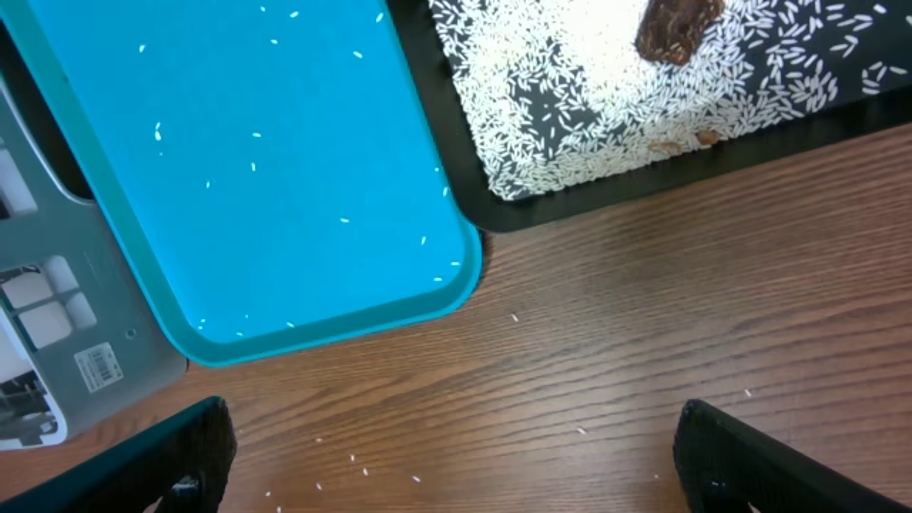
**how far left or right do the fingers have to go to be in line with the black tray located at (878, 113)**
195 millimeters to the right.

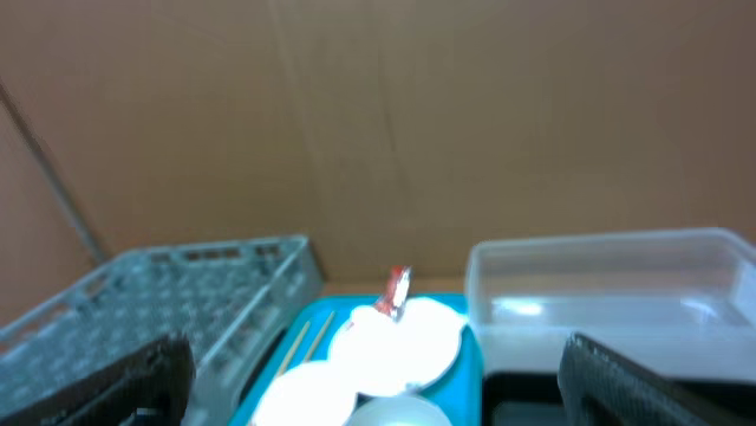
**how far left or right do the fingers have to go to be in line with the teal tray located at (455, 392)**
96 millimeters to the right.

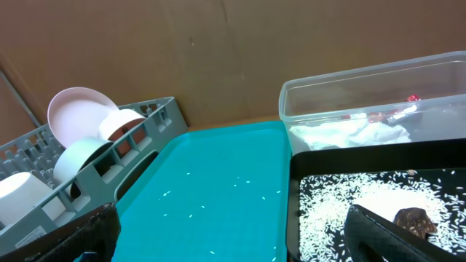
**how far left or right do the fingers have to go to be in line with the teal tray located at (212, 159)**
40 millimeters to the left.

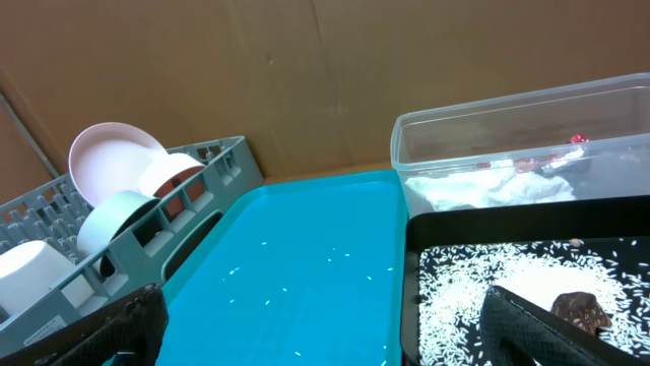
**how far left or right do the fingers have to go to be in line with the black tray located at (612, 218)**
277 millimeters to the right.

